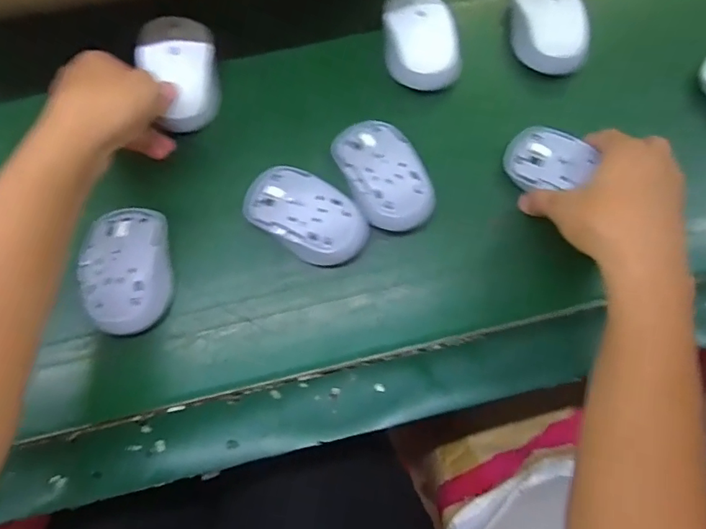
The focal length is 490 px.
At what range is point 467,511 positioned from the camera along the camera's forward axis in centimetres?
53.8

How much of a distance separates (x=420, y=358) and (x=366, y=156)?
172 millimetres

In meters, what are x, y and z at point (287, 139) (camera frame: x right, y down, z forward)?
(-0.063, -0.122, 0.474)

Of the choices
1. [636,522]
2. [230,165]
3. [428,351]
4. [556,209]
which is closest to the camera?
[636,522]

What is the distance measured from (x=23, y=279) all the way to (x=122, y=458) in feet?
0.52

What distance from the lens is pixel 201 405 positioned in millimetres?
391

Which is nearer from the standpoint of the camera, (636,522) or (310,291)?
(636,522)

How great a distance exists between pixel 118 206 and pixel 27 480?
21.5 centimetres

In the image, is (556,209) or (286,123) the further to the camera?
(286,123)

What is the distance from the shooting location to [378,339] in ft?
1.31

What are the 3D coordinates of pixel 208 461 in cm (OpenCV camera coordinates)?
(-11.0, 14.9, 38.1)

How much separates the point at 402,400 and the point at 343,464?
0.710 ft

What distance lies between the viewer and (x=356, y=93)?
1.554 feet

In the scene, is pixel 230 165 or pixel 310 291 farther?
pixel 230 165

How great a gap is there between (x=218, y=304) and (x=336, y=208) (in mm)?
127

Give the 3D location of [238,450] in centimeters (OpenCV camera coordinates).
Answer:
(-8.7, 14.1, 38.0)

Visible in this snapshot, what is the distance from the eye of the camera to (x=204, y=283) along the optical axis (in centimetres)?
41.7

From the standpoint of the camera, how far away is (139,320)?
0.39 m

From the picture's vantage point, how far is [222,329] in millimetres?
407

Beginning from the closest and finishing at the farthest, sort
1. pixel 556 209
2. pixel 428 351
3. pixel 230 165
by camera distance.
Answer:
1. pixel 556 209
2. pixel 428 351
3. pixel 230 165

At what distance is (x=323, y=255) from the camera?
1.280 ft

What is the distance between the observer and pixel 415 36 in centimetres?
42.2
